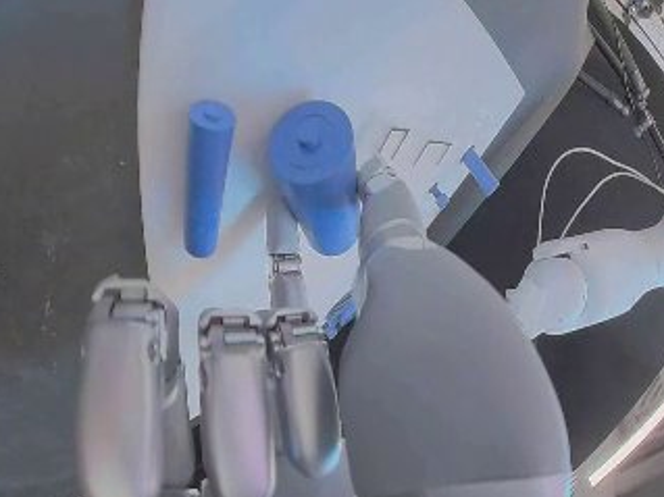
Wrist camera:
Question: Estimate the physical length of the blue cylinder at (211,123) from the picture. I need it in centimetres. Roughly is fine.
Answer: roughly 5 centimeters

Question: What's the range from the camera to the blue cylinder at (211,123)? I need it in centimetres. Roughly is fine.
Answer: roughly 7 centimeters

